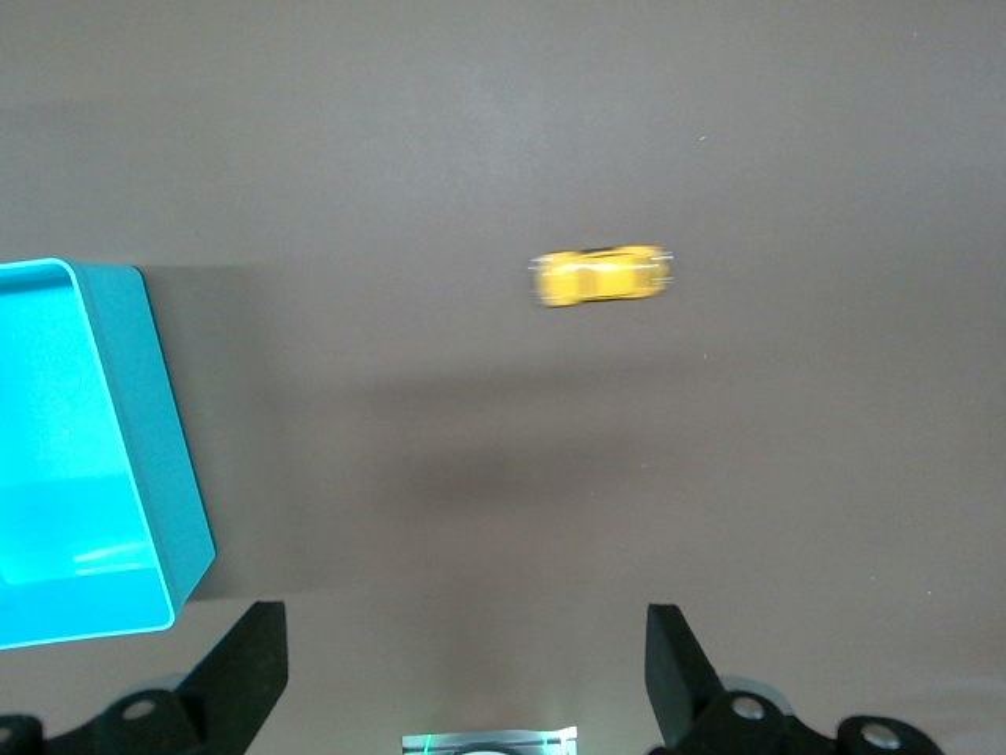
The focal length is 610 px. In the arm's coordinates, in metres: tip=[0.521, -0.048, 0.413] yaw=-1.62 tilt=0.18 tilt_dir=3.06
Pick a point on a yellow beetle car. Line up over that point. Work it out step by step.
Yellow beetle car: pixel (605, 274)
Where the gripper would land: (498, 332)
Gap right in the picture ≈ 0.098 m
Gap up in the picture ≈ 0.052 m
Picture right, in the arm's axes = (cos(yaw), sin(yaw)) = (cos(-1.62), sin(-1.62)) = (-0.049, -0.999)
Picture up, in the arm's axes = (-sin(yaw), cos(yaw)) = (0.999, -0.049)
Move = gap right × picture right + gap up × picture up = 0.098 × (-0.049, -0.999) + 0.052 × (0.999, -0.049) = (0.047, -0.100) m
Goal = tip + move = (0.521, -0.048) + (0.047, -0.100) = (0.568, -0.148) m
Distance to move = √(0.047² + (-0.100)²) = 0.110 m
Lined up already (within 0.02 m)? 0.110 ≥ 0.02, so no
